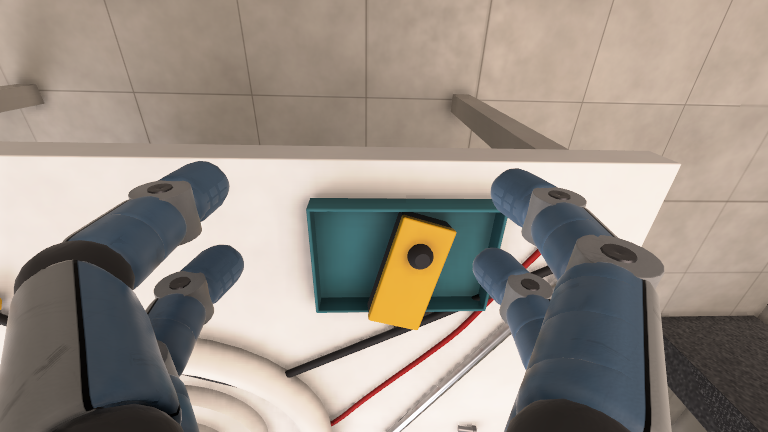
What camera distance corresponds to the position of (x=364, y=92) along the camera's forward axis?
1014 millimetres

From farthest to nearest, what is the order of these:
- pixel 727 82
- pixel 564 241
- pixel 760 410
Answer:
pixel 760 410, pixel 727 82, pixel 564 241

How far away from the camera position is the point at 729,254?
1389mm

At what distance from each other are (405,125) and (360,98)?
168 mm

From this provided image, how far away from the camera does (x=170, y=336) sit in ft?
0.318

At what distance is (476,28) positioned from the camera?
37.17 inches

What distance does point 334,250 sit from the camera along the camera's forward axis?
0.400m

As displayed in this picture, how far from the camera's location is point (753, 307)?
5.090 ft

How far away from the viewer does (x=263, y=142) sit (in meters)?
1.075

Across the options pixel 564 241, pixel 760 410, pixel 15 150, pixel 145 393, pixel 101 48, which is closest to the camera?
pixel 145 393

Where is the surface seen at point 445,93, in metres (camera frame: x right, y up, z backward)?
(0.194, 0.386, -1.026)

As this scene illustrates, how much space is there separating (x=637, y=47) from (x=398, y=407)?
3.933 feet

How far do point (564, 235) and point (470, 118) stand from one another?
824 mm

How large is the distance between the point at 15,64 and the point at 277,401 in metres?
1.234

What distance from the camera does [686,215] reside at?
4.216 feet

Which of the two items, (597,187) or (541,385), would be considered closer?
(541,385)

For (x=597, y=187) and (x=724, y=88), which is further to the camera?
(x=724, y=88)

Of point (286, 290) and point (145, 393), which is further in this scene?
point (286, 290)

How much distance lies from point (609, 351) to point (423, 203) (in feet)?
1.031

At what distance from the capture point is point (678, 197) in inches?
48.98

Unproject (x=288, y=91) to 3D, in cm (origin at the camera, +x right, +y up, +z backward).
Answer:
(-29.4, 38.3, -100.3)

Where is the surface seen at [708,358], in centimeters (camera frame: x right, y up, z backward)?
(134.3, -59.0, -134.9)

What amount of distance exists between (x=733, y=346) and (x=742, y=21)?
1.301 meters
